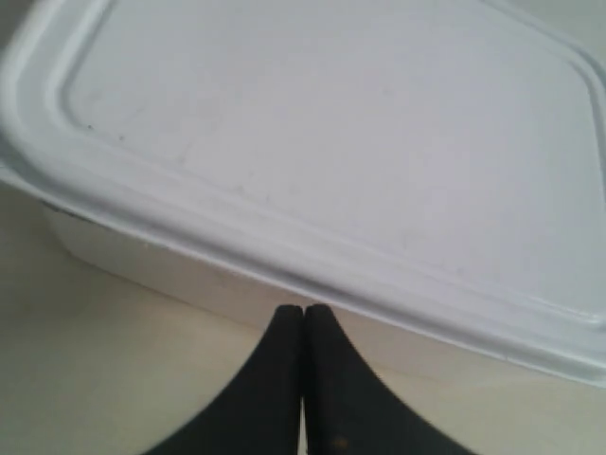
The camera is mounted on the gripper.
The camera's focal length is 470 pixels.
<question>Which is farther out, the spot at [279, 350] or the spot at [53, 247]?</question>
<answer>The spot at [53, 247]</answer>
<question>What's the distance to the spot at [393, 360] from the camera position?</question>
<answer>0.173 m</answer>
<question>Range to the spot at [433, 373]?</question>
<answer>0.179 m</answer>
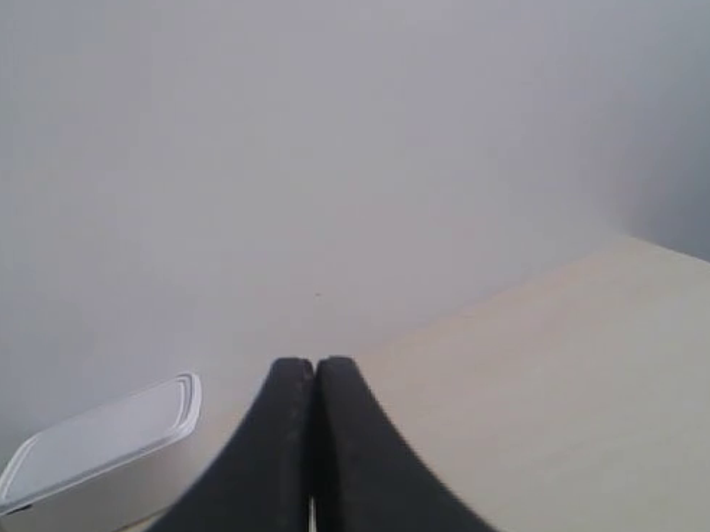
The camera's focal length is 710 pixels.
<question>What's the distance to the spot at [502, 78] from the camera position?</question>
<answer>0.657 m</answer>
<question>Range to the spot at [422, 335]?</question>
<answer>0.747 m</answer>
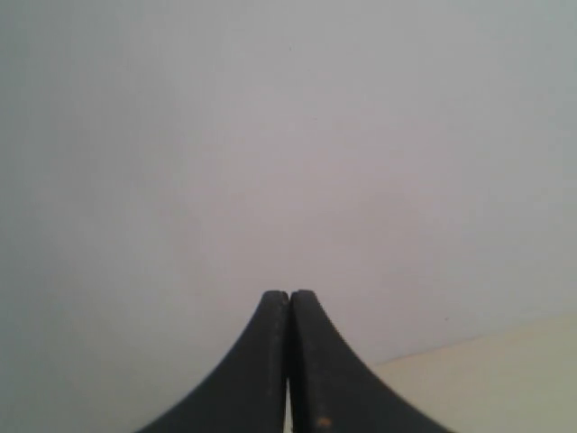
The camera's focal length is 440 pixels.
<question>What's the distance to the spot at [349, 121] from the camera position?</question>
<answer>0.549 m</answer>
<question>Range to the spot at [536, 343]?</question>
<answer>0.579 m</answer>
